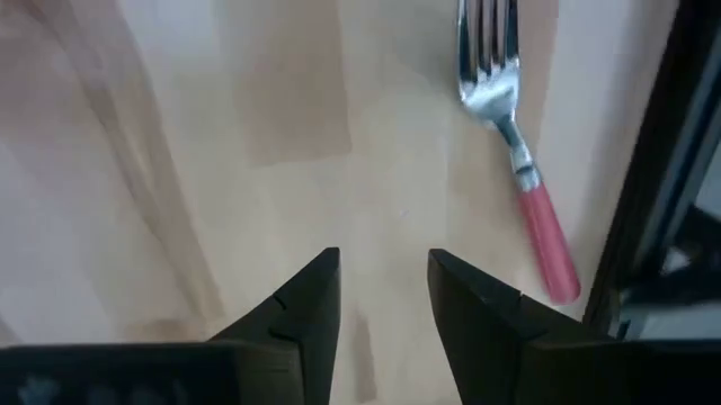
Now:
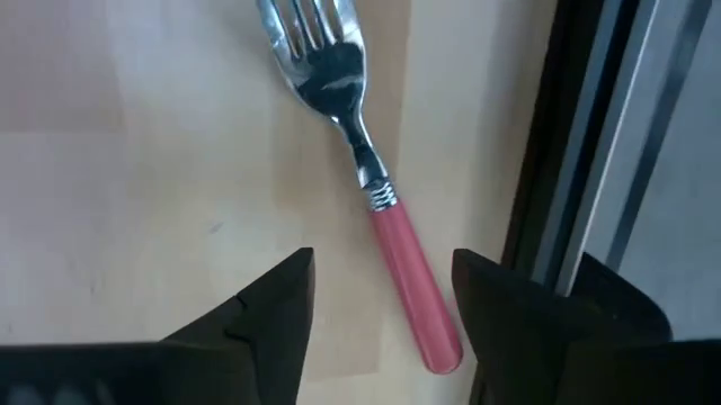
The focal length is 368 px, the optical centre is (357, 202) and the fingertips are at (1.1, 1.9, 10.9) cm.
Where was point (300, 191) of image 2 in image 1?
[464, 182]
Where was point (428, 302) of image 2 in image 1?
[557, 255]
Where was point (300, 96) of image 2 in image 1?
[469, 109]
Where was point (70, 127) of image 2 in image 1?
[316, 156]
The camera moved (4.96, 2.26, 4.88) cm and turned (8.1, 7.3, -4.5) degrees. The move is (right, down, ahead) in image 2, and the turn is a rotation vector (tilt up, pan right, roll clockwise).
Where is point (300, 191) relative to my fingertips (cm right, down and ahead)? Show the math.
In image 1: (464, 182)
Lens distortion: small
Corrected for the turn = (464, 182) rotated by (-8.1, -7.3, 4.5) degrees = (414, 240)
Disparity in x = 414 - 300 = 114 px
Pixels from centre = 414 - 357 = 57 px
Depth = (focal length * move right - pixels from centre * move ahead) / disparity = (368 * 4.96 - 57 * 4.88) / 114 = (1825.28 - 278.16) / 114 = 1547.12 / 114 = 13.6 cm
Right of the camera = (x - centre x) * depth / focal length = (300 - 357) * 13.6 / 368 = -2.1 cm
Down from the camera = (y - centre y) * depth / focal length = (191 - 202) * 13.6 / 368 = -0.4 cm
Offset = (right, down, depth) - fingertips = (-2.1, -0.4, 13.6) - (1.1, 1.9, 10.9) = (-3.2, -2.3, 2.7) cm
If I closed now, would that point be between the fingertips? no
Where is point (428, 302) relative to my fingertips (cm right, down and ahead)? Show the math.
In image 1: (557, 255)
Lens distortion: small
Corrected for the turn = (557, 255) rotated by (-8.1, -7.3, 4.5) degrees = (499, 318)
Disparity in x = 499 - 428 = 71 px
Pixels from centre = 499 - 357 = 142 px
Depth = (focal length * move right - pixels from centre * move ahead) / disparity = (368 * 4.96 - 142 * 4.88) / 71 = (1825.28 - 692.96) / 71 = 1132.32 / 71 = 15.9 cm
Right of the camera = (x - centre x) * depth / focal length = (428 - 357) * 15.9 / 368 = 3.1 cm
Down from the camera = (y - centre y) * depth / focal length = (302 - 202) * 15.9 / 368 = 4.3 cm
Offset = (right, down, depth) - fingertips = (3.1, 4.3, 15.9) - (1.1, 1.9, 10.9) = (2.0, 2.4, 5.0) cm
If I closed now, would that point be between the fingertips? no
